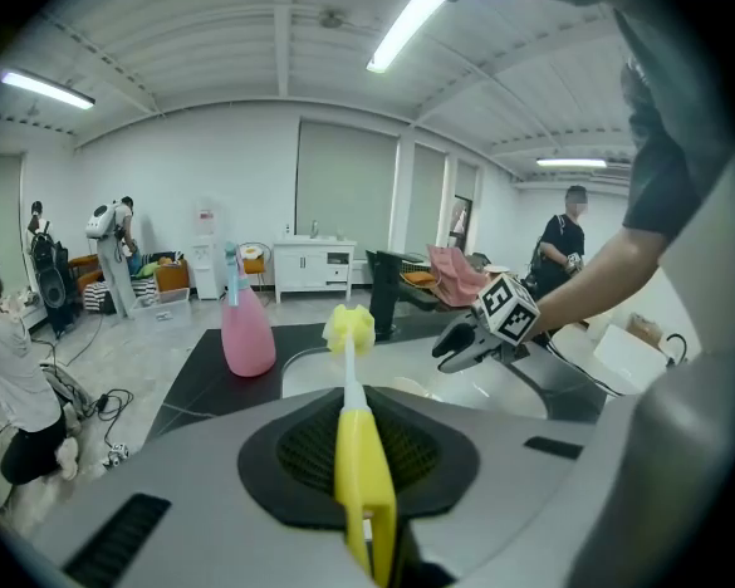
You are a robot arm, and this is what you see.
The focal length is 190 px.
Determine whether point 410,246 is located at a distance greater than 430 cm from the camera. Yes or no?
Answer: No.
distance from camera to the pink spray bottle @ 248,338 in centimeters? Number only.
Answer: 24
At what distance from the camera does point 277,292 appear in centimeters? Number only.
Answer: 217
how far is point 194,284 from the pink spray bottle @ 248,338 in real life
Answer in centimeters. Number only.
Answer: 298
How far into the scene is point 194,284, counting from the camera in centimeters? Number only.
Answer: 211
